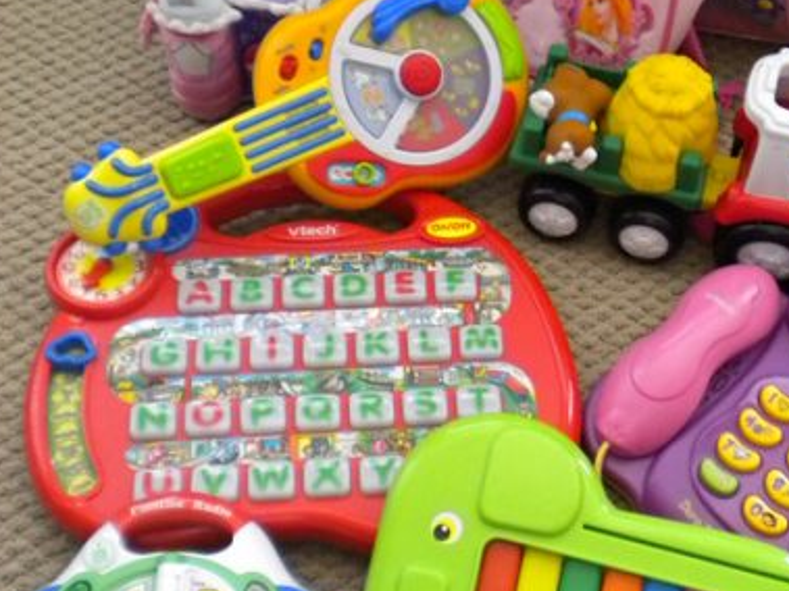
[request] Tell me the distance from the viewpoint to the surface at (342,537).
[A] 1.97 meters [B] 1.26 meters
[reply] B
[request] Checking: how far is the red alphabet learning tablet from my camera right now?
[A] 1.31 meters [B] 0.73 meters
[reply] A
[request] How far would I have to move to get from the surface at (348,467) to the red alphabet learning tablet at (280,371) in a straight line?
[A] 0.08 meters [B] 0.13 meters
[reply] A
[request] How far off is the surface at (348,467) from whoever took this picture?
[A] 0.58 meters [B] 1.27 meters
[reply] B
